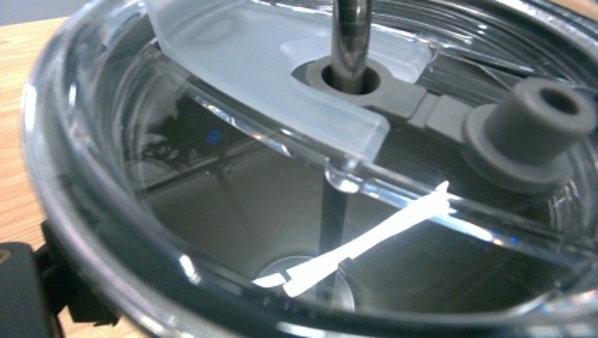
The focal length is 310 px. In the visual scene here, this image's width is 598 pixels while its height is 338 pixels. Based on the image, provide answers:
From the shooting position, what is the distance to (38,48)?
0.320 meters

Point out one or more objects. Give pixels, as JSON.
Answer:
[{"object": "transparent lid", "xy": [233, 175]}, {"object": "grey plug", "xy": [536, 120]}, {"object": "dark straw", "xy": [350, 35]}]

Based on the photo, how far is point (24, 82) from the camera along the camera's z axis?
284mm

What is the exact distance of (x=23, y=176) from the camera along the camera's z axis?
0.218m

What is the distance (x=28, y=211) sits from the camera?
0.202m

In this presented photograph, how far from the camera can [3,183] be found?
0.214 meters

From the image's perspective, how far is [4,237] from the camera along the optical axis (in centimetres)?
19.0

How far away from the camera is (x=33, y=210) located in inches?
7.98

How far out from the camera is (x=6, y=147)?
0.235m
